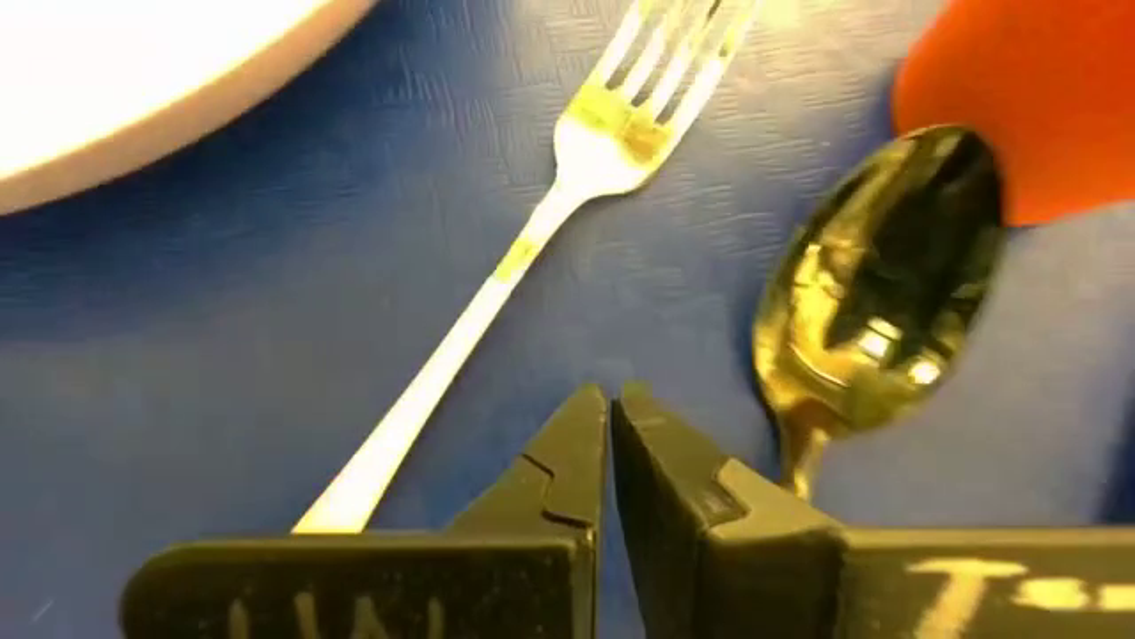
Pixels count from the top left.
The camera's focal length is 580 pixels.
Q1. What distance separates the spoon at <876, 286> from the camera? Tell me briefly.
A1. The spoon at <876, 286> has a depth from the camera of 11.6 cm.

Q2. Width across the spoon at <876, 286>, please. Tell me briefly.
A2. The width across the spoon at <876, 286> works out to 3.9 cm.

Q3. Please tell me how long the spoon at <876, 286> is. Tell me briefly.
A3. End to end, the spoon at <876, 286> spans about 7.8 cm.

